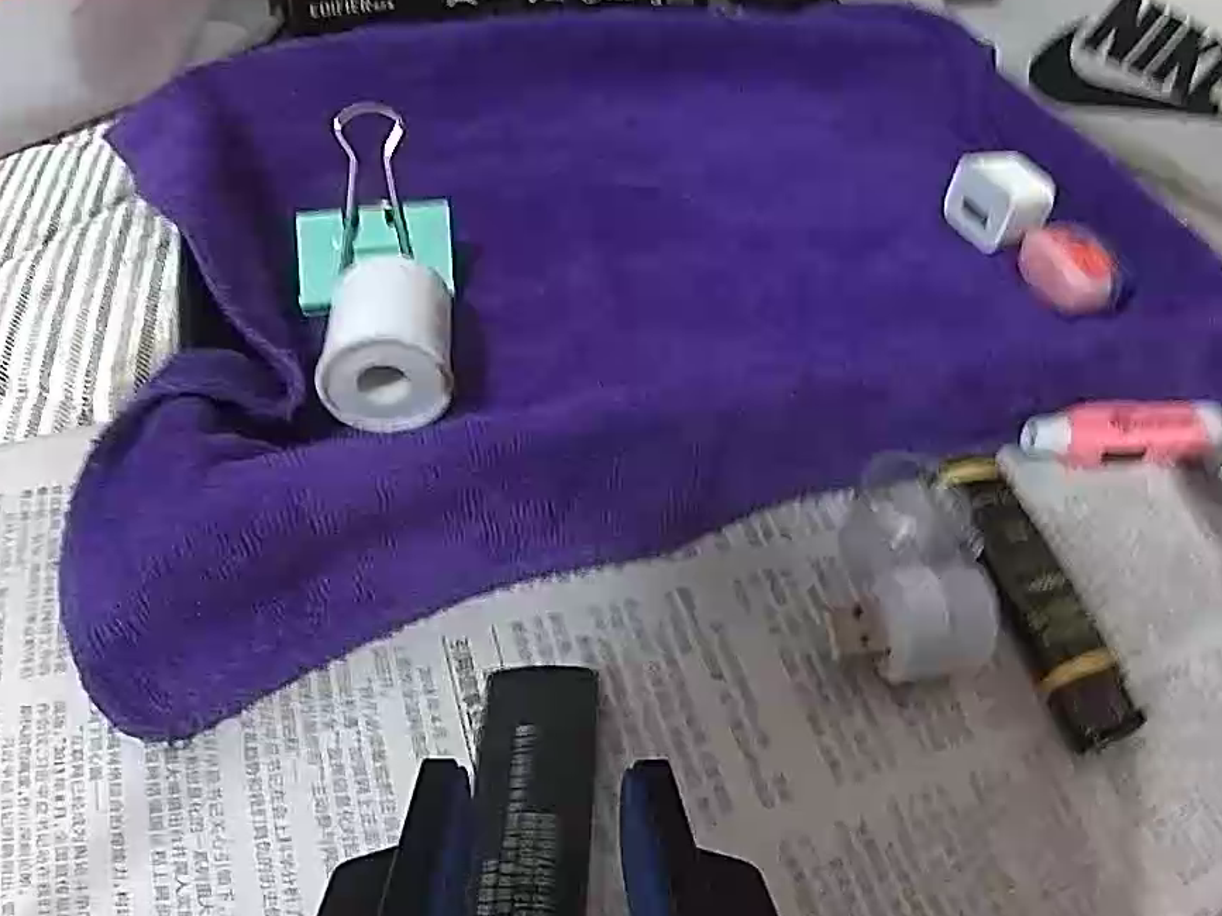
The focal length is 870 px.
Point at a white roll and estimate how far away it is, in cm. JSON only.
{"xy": [386, 360], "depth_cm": 17.9}
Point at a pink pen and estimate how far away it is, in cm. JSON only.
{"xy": [1100, 430], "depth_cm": 20.2}
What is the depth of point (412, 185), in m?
0.26
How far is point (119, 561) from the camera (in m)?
0.14
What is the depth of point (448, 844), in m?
0.10
